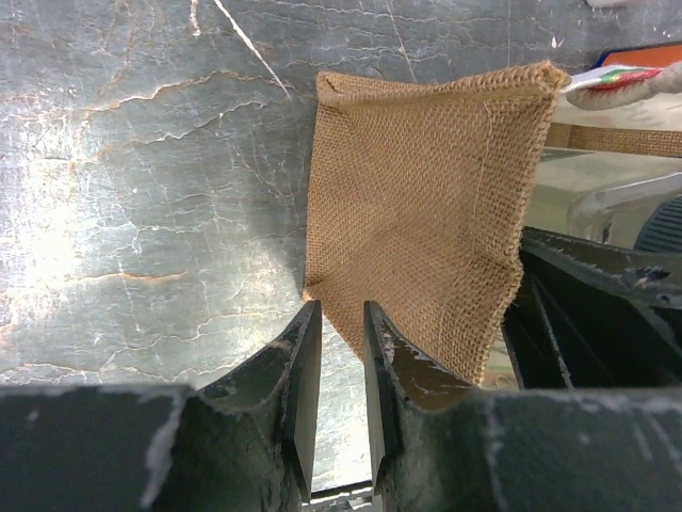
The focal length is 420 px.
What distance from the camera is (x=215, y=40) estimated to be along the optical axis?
0.206m

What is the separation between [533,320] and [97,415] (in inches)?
4.81

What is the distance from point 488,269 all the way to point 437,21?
0.616 feet

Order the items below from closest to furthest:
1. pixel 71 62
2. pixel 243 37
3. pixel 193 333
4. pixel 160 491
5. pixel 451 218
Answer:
pixel 160 491 < pixel 451 218 < pixel 71 62 < pixel 243 37 < pixel 193 333

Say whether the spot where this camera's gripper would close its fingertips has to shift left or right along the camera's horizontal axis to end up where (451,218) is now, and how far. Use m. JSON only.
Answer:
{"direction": "right", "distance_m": 0.040}

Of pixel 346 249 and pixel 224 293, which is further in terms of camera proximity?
pixel 224 293

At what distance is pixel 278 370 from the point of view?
0.279ft

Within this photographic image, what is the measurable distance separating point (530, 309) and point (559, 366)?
0.018m

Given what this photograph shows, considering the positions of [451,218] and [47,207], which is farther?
[47,207]

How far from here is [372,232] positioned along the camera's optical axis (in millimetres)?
196

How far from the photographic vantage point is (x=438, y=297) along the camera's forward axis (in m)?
0.154

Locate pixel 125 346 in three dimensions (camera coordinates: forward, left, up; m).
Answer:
(0.234, 0.126, -0.052)

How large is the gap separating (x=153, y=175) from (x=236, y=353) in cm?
11.9

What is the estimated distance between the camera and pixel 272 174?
0.239 m

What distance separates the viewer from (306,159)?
24.5cm

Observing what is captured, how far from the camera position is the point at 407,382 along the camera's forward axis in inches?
3.08

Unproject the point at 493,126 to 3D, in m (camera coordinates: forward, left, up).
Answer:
(0.127, -0.045, 0.039)

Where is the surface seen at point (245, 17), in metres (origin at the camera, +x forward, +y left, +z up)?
(0.208, 0.052, 0.120)

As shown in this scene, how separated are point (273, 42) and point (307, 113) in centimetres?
4.0

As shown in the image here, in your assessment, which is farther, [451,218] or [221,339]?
[221,339]

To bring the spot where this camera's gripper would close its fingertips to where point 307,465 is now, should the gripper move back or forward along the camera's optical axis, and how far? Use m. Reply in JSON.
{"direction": "back", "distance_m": 0.058}

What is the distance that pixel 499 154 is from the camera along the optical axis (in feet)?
0.415

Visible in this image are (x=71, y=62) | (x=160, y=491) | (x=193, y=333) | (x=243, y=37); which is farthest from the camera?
(x=193, y=333)

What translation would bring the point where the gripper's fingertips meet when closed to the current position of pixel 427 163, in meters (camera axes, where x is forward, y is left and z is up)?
(0.010, -0.033, 0.054)

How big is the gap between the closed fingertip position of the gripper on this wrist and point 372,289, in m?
0.044

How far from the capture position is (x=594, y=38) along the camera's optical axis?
30.8 centimetres

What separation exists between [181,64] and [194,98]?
0.054 feet
